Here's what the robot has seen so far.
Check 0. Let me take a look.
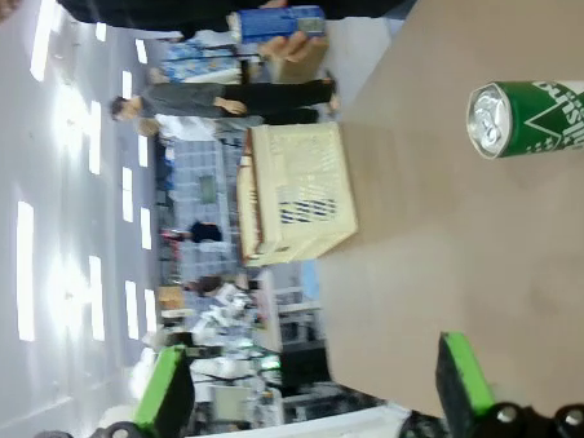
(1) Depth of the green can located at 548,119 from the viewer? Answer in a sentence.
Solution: In camera coordinates, the green can located at 548,119 has a depth of 0.280 metres.
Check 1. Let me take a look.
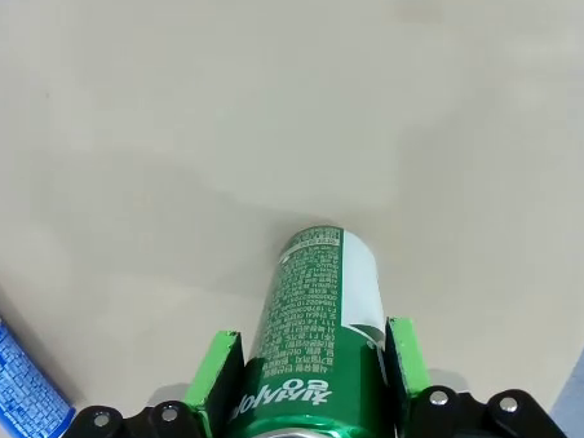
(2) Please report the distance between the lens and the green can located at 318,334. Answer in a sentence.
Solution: From the viewpoint of this photo, the green can located at 318,334 is 0.131 metres away.
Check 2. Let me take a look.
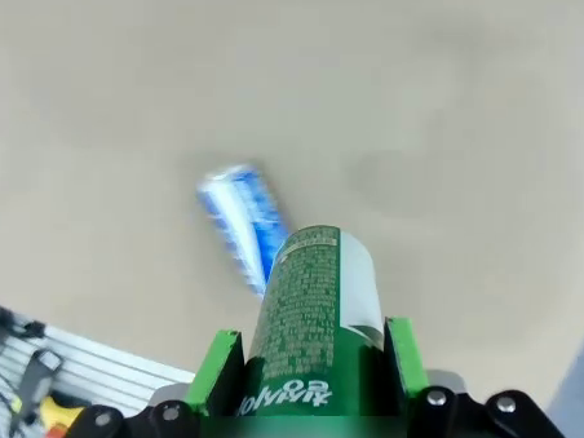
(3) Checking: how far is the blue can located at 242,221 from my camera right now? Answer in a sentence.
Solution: The distance between the lens and the blue can located at 242,221 is 0.364 metres.
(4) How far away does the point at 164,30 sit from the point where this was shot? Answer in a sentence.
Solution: The z-distance from the camera to the point at 164,30 is 0.383 metres.
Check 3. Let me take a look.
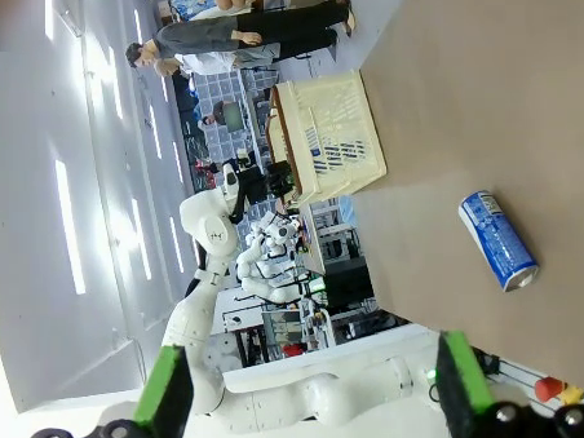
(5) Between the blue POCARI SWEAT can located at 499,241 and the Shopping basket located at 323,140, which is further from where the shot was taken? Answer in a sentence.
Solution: Of the pair the Shopping basket located at 323,140 and the blue POCARI SWEAT can located at 499,241, the one farther out is the Shopping basket.
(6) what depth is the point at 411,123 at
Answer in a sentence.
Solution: The camera is separated from the point at 411,123 by 0.930 metres.
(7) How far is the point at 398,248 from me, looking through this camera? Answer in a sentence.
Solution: The point at 398,248 sits 1.194 metres from the camera.
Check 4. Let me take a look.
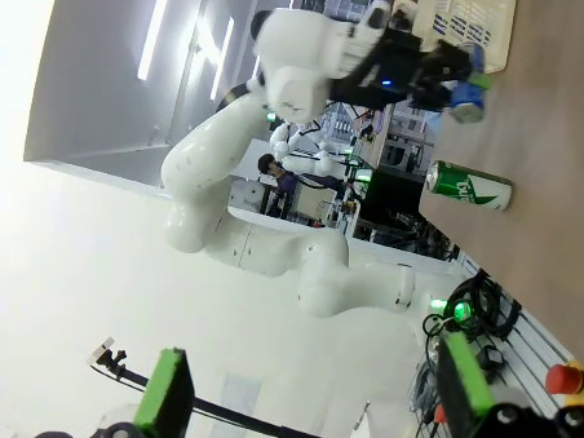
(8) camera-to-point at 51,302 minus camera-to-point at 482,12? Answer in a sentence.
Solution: Relative to the point at 482,12, the point at 51,302 is further back by 1.360 metres.
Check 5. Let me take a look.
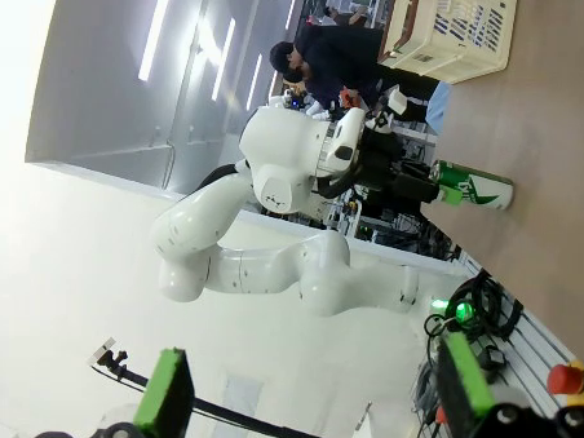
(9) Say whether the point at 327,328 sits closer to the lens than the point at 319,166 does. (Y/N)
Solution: N
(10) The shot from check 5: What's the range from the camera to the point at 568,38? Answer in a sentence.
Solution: The estimated depth of the point at 568,38 from the camera is 0.588 metres.
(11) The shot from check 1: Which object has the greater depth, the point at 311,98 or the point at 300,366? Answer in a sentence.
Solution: In terms of distance to the camera, between the point at 311,98 and the point at 300,366 the larger belongs to the point at 311,98.
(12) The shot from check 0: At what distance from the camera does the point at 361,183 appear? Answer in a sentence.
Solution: The camera is separated from the point at 361,183 by 1.042 metres.
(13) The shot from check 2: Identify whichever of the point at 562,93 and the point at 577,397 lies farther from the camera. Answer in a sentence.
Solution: Comparing the point at 577,397 and the point at 562,93, the more distant object is the point at 577,397.
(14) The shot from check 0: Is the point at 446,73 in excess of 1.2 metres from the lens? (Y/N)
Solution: N
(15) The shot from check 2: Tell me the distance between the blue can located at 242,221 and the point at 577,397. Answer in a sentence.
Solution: From the blue can located at 242,221 to the point at 577,397 it is 1.534 metres.
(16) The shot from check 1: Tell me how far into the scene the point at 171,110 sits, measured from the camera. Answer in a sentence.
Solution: The camera's distance to the point at 171,110 comes out to 0.202 metres.
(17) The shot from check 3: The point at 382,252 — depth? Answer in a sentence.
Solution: The camera depth at the point at 382,252 is 1.365 metres.
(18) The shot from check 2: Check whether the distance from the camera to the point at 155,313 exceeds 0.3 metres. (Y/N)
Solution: Y
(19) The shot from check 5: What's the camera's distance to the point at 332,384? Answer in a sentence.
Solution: The depth of the point at 332,384 is 1.896 metres.
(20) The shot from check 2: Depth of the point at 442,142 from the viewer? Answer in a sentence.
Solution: The camera is separated from the point at 442,142 by 0.377 metres.
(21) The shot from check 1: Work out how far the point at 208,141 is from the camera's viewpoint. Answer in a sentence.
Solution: The point at 208,141 appears at a camera distance of 0.206 metres.
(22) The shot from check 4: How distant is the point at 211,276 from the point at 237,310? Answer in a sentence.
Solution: As the crow flies, the point at 237,310 to the point at 211,276 is 0.182 metres.
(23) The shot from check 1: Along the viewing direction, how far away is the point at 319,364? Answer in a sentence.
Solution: From the lens, the point at 319,364 is about 0.120 metres away.
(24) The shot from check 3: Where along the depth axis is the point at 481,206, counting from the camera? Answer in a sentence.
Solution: Measured from the camera, the point at 481,206 is 0.590 metres away.
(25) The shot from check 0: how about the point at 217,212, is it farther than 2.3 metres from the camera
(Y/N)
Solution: Y
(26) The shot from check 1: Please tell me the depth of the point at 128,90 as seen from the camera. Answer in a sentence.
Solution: The point at 128,90 has a depth from the camera of 0.201 metres.
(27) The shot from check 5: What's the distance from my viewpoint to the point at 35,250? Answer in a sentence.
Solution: In camera coordinates, the point at 35,250 has a depth of 2.086 metres.
